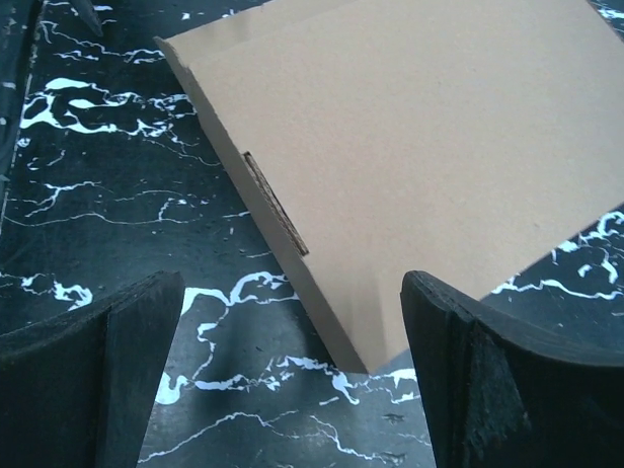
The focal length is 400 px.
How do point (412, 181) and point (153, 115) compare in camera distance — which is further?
point (153, 115)

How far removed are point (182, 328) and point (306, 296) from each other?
7.5 centimetres

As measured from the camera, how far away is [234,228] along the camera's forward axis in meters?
0.249

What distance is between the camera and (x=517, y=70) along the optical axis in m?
0.238

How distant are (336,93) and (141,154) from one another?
5.19 inches

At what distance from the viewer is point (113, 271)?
231mm

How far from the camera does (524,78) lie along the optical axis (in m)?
0.237

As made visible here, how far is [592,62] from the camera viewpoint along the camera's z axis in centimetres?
24.8

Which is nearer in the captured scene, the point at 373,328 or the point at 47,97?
the point at 373,328

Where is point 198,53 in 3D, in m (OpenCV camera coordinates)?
(-0.077, -0.121, 0.266)

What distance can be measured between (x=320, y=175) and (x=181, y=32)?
0.176 m

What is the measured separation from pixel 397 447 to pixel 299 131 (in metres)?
0.184

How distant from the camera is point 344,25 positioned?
23.0 centimetres

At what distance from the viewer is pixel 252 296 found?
0.238 metres

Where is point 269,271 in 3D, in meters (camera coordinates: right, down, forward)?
(-0.026, 0.023, 0.244)

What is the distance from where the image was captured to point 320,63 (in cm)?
21.9

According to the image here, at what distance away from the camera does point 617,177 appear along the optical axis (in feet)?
0.738

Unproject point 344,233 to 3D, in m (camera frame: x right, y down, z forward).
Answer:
(0.016, 0.000, 0.192)

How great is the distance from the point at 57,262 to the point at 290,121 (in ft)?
0.517

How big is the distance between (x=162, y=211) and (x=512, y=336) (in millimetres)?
214

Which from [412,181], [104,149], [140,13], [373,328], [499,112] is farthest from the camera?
[140,13]

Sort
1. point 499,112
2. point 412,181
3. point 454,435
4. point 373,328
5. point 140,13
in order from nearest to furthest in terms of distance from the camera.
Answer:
1. point 454,435
2. point 373,328
3. point 412,181
4. point 499,112
5. point 140,13
